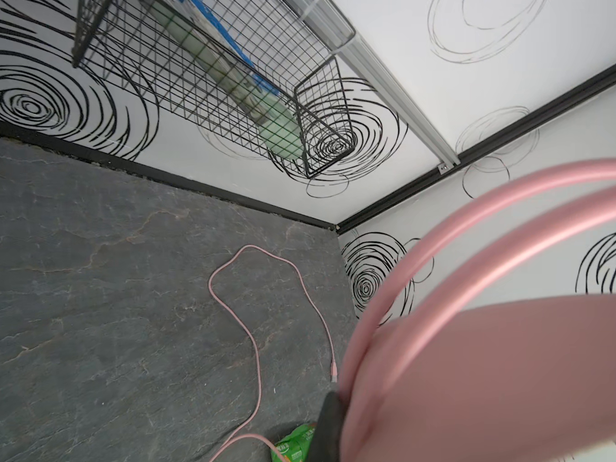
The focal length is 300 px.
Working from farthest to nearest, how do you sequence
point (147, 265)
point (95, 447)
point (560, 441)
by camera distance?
point (147, 265) → point (95, 447) → point (560, 441)

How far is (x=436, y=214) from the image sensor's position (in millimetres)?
830

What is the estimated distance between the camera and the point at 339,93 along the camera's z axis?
554mm

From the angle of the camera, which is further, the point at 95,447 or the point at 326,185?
the point at 326,185

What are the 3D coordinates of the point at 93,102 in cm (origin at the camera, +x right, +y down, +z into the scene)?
(-31.8, -18.3, 51.1)

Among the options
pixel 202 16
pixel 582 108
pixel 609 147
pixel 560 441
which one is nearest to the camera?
pixel 560 441

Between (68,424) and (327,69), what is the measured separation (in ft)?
1.88

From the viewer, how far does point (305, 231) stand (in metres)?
0.87

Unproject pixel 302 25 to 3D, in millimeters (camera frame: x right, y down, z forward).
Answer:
(-4, -255, 406)

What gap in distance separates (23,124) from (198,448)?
52.2 centimetres

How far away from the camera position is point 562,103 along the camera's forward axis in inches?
24.85

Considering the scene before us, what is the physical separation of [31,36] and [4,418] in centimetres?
41.4

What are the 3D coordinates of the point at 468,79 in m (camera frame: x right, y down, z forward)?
(0.317, -0.280, 0.556)

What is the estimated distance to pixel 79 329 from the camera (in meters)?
0.45

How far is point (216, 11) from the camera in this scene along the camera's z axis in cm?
38.2

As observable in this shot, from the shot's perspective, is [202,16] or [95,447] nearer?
[202,16]

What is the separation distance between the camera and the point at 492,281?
0.06 meters

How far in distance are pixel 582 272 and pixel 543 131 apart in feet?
1.09

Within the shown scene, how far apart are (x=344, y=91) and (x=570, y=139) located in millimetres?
554

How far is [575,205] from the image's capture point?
5.1cm

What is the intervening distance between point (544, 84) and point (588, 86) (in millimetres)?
119

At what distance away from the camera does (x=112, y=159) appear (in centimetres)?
59.0

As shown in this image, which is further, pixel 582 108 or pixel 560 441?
pixel 582 108
